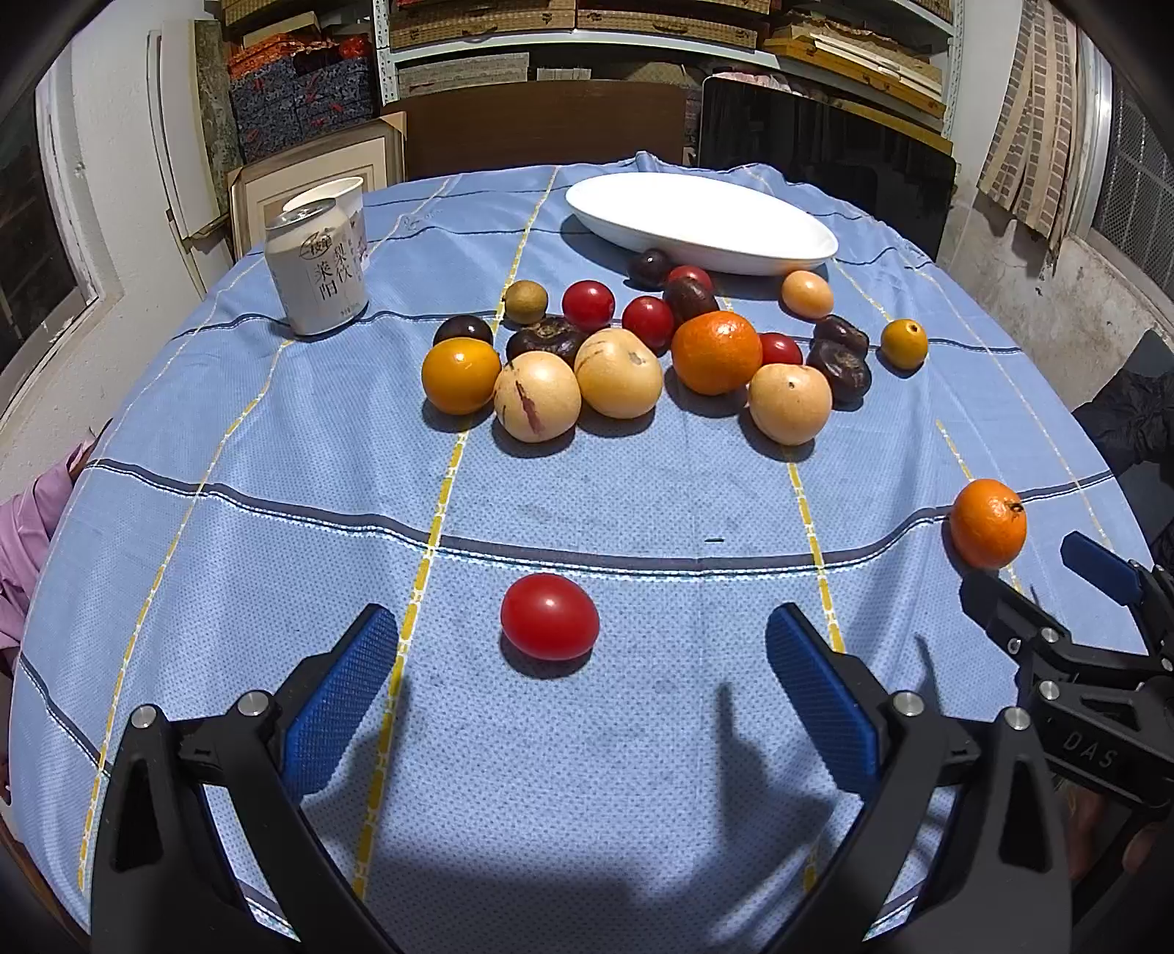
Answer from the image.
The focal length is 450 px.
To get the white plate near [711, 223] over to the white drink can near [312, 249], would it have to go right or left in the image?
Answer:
Left
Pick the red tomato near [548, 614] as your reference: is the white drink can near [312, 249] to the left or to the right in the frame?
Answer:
Left
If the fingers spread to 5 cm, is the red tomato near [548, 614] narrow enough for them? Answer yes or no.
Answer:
Yes
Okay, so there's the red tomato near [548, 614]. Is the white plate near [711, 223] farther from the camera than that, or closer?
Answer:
Farther
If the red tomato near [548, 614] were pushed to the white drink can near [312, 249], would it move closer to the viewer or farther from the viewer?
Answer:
Farther
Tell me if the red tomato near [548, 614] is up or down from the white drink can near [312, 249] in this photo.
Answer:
Down
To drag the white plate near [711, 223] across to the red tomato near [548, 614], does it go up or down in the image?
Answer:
Down
